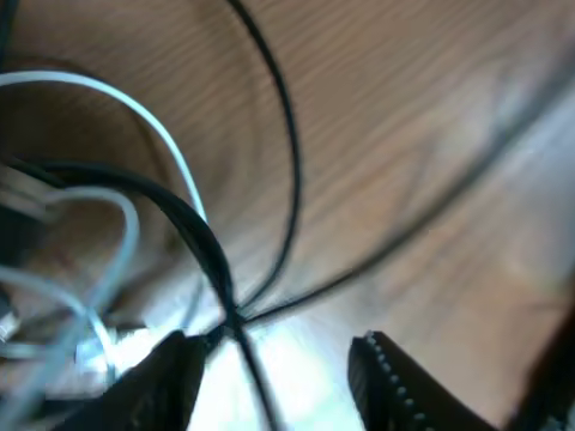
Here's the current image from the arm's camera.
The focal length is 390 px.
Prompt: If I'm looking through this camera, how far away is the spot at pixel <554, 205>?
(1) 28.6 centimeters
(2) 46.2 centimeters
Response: 1

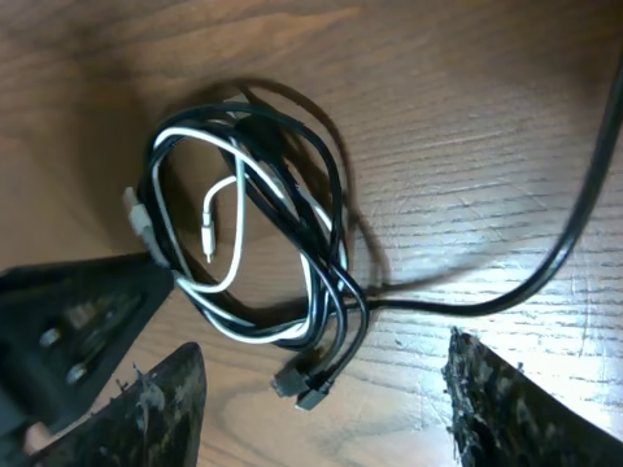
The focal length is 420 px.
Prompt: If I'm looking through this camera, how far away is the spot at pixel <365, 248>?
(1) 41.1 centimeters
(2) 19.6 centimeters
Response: 2

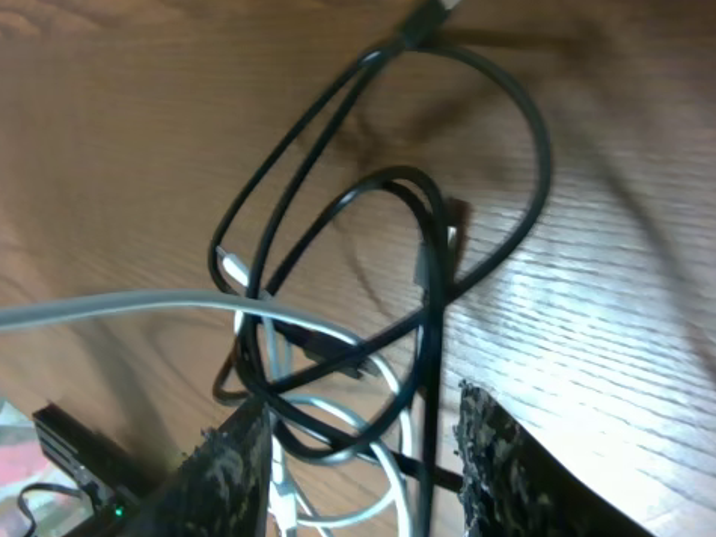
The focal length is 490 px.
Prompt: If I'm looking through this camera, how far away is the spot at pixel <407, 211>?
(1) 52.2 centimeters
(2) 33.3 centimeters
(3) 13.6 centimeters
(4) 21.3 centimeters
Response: 4

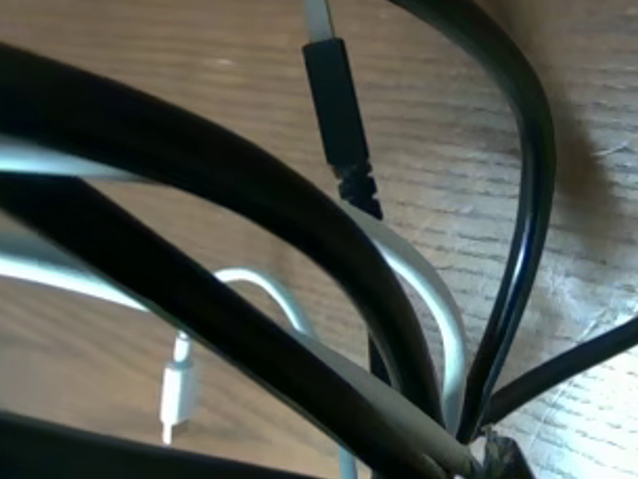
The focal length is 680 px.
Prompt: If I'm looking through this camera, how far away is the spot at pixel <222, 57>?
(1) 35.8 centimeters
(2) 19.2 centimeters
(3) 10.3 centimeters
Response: 2

